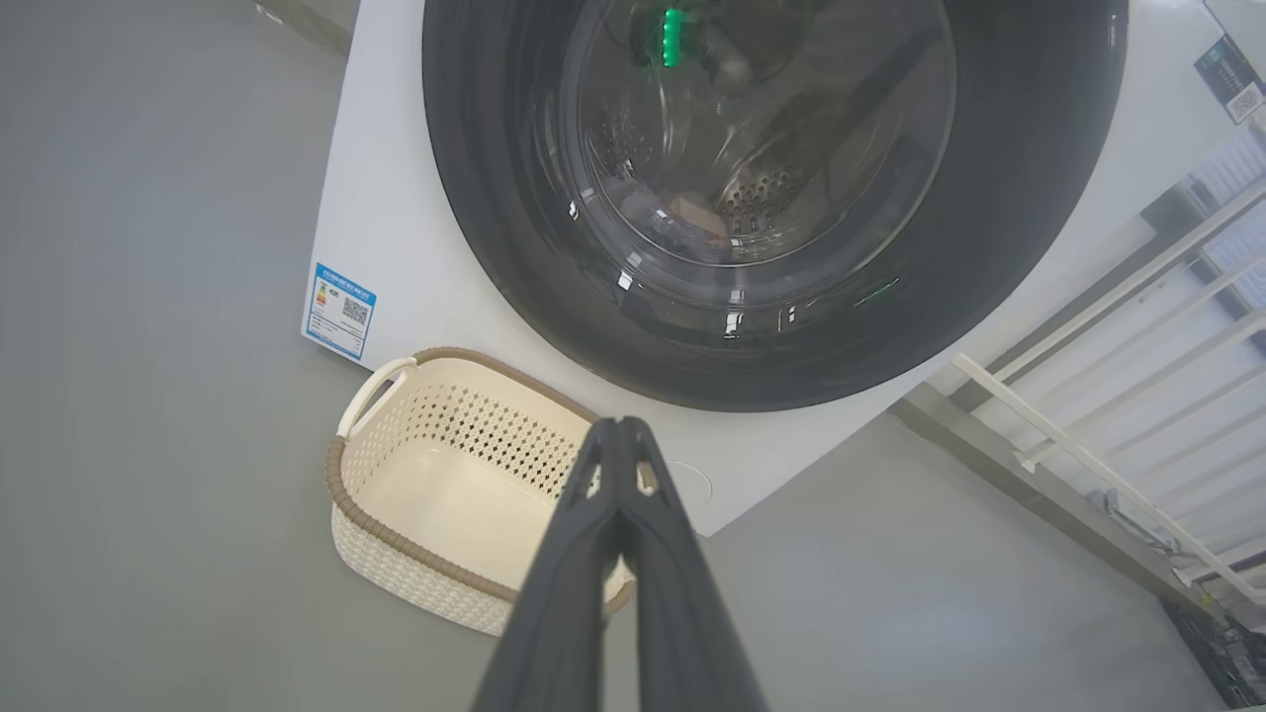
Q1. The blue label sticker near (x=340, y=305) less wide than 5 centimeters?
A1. No

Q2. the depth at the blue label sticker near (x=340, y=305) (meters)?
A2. About 0.518 meters

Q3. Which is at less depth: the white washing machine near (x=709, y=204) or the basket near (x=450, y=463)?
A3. The white washing machine

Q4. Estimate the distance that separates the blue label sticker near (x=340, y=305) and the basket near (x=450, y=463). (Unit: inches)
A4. About 8.4 inches

